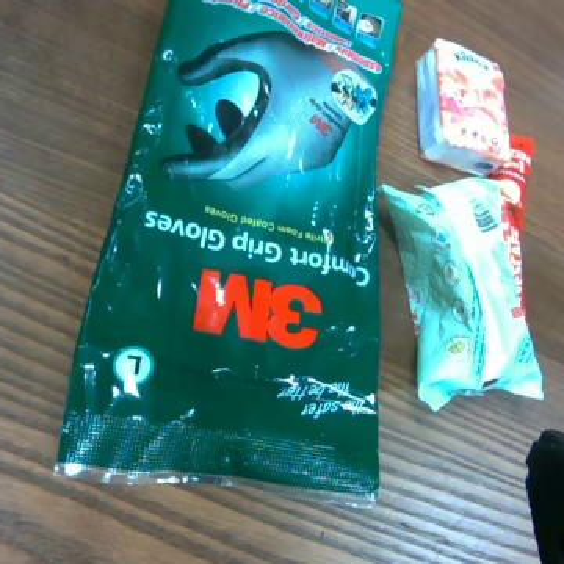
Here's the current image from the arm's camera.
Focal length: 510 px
How far sideways must you move the gripper to be aligned with the green glove pack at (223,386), in millimetres?
Answer:
Left by 17 millimetres.
What about the pale green packet at (477,350), within 100 millimetres of the jaw tips? Reply YES or NO.
Answer:
NO.
Project the fingertip-to-green glove pack vector onto the approach axis: how long is it, in millimetres?
Answer:
Around 104 millimetres.
